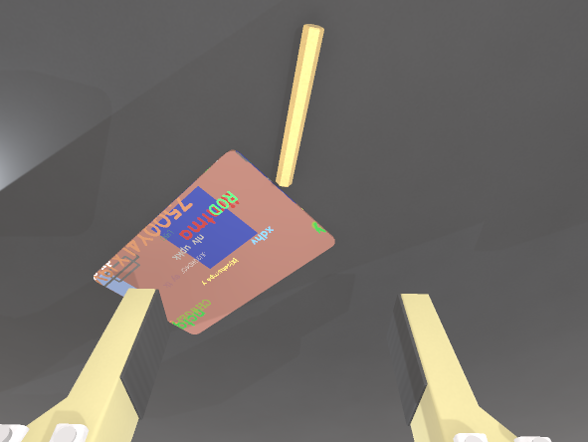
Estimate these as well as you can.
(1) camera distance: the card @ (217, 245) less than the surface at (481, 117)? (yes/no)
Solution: No
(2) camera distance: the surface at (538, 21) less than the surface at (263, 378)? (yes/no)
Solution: Yes
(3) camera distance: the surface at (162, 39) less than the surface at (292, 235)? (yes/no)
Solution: Yes
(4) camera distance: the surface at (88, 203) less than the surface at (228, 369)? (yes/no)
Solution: Yes
